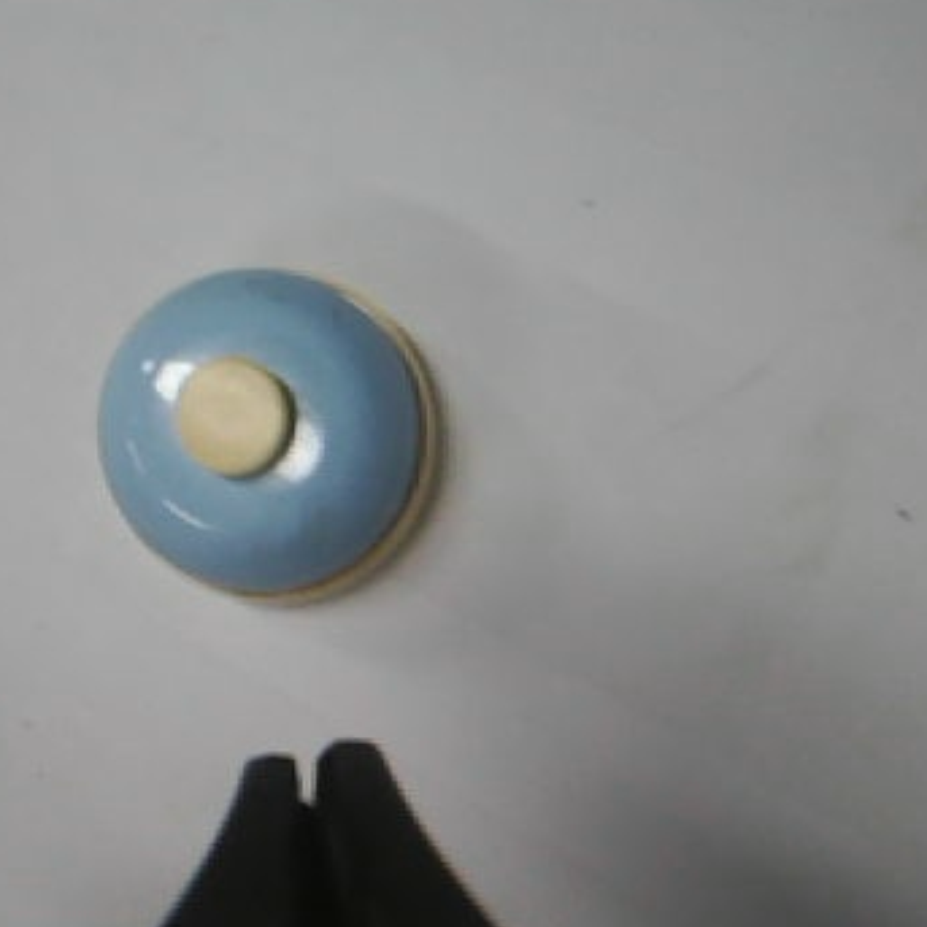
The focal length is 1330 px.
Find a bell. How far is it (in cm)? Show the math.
Pixel: (263, 439)
Endpoints: (98, 435), (436, 435)
Size in the image = 436 - 98 = 338 px
True size ≈ 6.5 cm
Depth = focal length × true size / size in the image = 1330 × 6.5 / 338 = 25.6 cm
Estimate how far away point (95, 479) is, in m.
0.275
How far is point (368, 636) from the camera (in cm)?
26.4
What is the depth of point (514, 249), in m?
0.266
